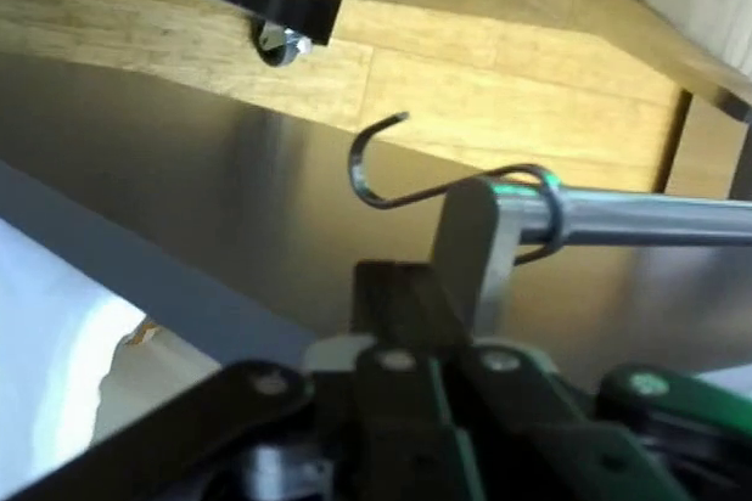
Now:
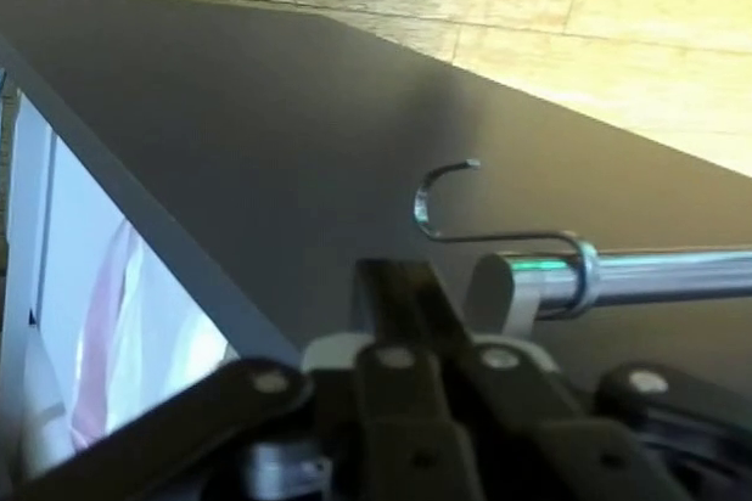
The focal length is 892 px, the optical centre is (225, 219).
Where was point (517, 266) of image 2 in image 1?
moved
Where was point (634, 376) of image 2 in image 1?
on the gripper
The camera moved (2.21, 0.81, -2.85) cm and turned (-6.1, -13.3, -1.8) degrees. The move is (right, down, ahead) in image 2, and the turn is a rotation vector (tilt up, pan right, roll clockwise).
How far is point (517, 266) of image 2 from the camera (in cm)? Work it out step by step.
Match in image 1: it moved, so can't triangulate
Estimated depth ~ 22.8 cm
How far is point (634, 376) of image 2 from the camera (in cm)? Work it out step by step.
Match in image 1: it moves with the camera, so can't triangulate
Estimated depth ~ 12.2 cm
